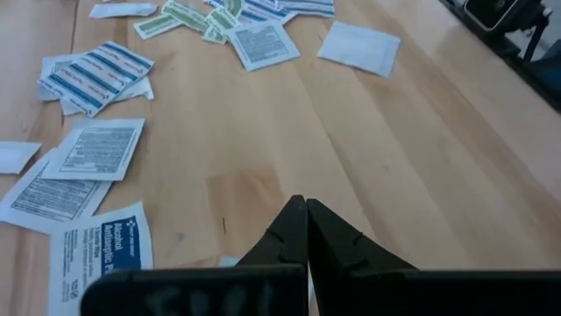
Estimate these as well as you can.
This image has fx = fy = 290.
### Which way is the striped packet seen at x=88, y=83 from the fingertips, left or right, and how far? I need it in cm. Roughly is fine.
About 16 centimeters left, I think.

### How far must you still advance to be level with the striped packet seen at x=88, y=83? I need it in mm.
That'd be 121 millimeters.

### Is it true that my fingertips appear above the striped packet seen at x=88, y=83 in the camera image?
No.

